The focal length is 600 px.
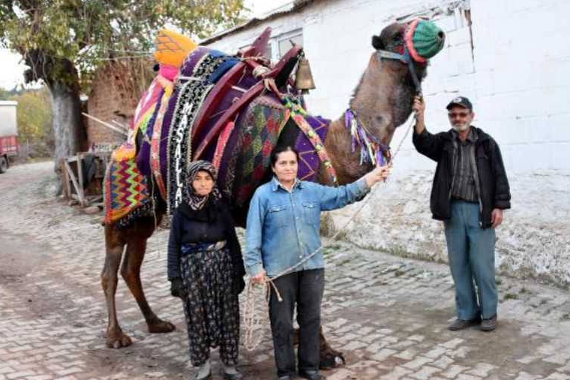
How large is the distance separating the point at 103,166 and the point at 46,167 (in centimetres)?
1256

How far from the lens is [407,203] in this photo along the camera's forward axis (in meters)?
7.37

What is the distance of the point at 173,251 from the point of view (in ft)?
12.4

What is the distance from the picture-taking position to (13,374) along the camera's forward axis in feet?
13.8

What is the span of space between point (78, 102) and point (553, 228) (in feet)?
41.4

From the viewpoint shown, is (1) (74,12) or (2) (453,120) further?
(1) (74,12)

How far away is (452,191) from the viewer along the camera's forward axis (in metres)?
4.79

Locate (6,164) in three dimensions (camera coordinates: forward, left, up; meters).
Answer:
(25.94, 11.91, 1.08)

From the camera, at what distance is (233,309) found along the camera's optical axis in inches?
152

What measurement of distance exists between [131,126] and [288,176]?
1874mm

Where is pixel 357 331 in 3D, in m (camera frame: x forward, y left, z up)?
(4.88, -0.59, -1.14)

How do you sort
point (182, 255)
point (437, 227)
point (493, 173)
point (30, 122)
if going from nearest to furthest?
1. point (182, 255)
2. point (493, 173)
3. point (437, 227)
4. point (30, 122)

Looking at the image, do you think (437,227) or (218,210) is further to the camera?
(437,227)

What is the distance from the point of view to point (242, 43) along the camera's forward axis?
10.4 meters

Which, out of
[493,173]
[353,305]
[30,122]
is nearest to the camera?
[493,173]

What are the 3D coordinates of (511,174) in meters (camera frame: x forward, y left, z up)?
(6.19, -2.32, 0.16)

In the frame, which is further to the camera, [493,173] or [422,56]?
[493,173]

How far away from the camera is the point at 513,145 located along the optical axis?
615 centimetres

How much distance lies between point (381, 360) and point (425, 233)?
3108 mm

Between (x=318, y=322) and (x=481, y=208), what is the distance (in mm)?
1708

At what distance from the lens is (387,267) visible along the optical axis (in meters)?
6.98

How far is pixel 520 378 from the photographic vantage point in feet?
12.4

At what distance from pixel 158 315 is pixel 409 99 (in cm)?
313
